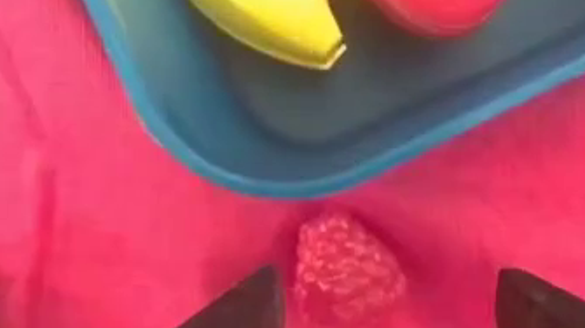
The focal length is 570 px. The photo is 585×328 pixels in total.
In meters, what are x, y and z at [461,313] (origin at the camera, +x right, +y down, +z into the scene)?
(0.040, 0.035, 0.127)

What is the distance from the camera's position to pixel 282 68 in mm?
130

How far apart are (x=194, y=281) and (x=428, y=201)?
0.057m

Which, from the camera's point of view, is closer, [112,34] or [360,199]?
[112,34]

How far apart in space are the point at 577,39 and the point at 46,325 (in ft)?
0.451

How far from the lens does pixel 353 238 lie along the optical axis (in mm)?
127

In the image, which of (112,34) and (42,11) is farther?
(42,11)

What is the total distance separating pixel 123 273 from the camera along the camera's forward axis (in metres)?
0.128

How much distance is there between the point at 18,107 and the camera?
13.1 cm

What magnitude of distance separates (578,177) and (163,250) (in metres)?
0.098

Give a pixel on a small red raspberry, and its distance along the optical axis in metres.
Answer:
[346,267], 0.128 metres

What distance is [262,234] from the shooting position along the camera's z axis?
0.129 meters

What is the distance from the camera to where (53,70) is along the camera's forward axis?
13.1 cm

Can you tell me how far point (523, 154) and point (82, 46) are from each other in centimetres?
10.3

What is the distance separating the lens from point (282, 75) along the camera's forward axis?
0.427 feet

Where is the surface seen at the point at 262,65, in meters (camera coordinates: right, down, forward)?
(-0.006, -0.022, 0.130)

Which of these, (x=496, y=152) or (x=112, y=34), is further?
(x=496, y=152)

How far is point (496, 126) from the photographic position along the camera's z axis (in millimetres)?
129
